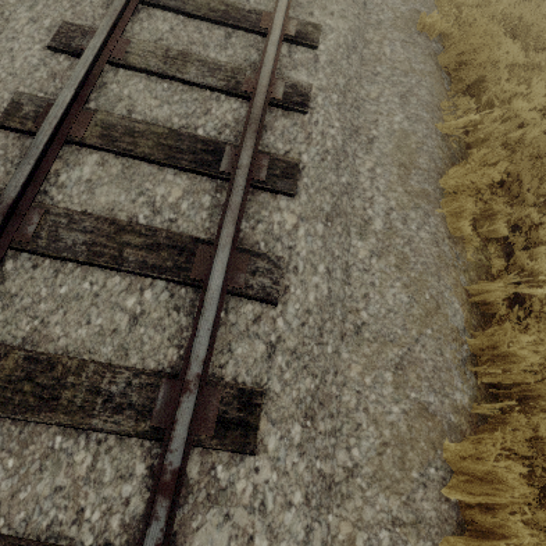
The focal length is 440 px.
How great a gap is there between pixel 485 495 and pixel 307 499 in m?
1.19

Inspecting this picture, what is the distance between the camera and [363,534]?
3.04 m

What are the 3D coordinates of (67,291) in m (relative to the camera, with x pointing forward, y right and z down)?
(3.12, -1.42, 0.11)

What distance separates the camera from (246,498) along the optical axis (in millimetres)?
2849

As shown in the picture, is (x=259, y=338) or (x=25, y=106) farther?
(x=25, y=106)

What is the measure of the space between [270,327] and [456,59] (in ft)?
13.9

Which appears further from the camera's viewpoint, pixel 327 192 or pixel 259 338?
pixel 327 192

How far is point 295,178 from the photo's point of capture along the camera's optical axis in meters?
3.79

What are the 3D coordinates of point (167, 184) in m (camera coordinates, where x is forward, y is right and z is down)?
(3.60, -0.87, -0.74)

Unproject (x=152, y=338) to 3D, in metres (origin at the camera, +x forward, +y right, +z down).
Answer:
(3.11, -0.82, 0.43)

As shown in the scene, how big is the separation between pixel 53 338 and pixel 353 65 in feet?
13.1

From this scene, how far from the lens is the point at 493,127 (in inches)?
199

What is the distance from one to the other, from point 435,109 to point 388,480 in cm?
381

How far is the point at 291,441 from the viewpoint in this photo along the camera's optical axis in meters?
3.04

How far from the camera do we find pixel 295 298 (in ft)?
11.2

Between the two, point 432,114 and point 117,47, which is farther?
point 432,114

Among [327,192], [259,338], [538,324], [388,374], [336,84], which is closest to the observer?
[259,338]

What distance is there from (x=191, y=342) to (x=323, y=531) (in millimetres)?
1423

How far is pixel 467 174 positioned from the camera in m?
4.29

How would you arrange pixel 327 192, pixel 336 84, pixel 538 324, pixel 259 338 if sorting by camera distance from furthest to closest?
pixel 336 84, pixel 538 324, pixel 327 192, pixel 259 338

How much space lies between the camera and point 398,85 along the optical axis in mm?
4824

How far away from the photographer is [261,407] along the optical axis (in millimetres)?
3011

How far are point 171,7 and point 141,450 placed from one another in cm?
416
